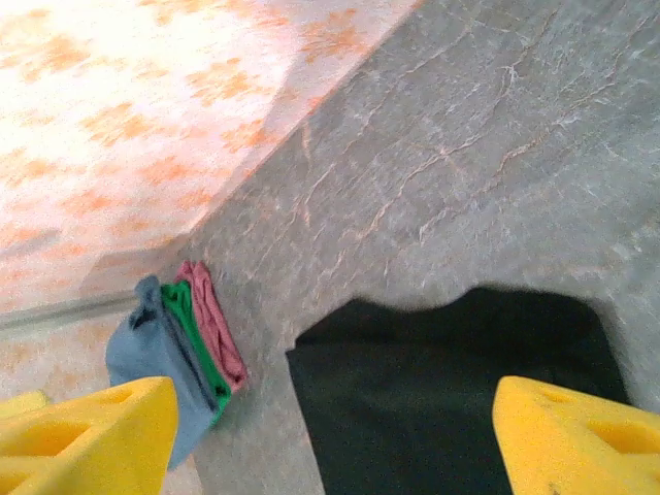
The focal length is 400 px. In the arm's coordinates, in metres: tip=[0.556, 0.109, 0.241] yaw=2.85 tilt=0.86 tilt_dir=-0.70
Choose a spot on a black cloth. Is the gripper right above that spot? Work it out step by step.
Black cloth: pixel (395, 386)
Where the gripper would land: (595, 266)
Error right in the image ≈ -0.122 m
Error up in the image ≈ -0.111 m
Image right, in the arm's axes = (cos(yaw), sin(yaw)) = (cos(2.85), sin(2.85)) = (-0.958, 0.287)
Image up, in the arm's axes = (-sin(yaw), cos(yaw)) = (-0.287, -0.958)
Move = error right × image right + error up × image up = -0.122 × (-0.958, 0.287) + (-0.111) × (-0.287, -0.958) = (0.149, 0.071) m
Goal = tip + move = (0.556, 0.109) + (0.149, 0.071) = (0.705, 0.180) m
Distance to move = √(0.149² + 0.071²) = 0.165 m
Lined up (within 0.02 m)? 0.165 ≥ 0.02, so no
